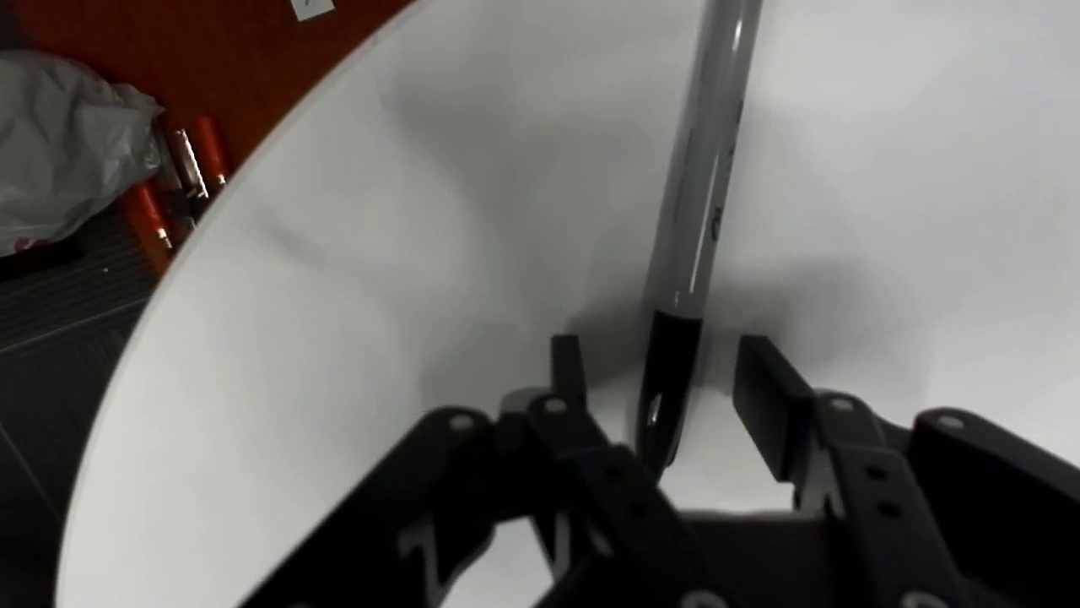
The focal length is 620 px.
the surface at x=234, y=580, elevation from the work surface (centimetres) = 0.0
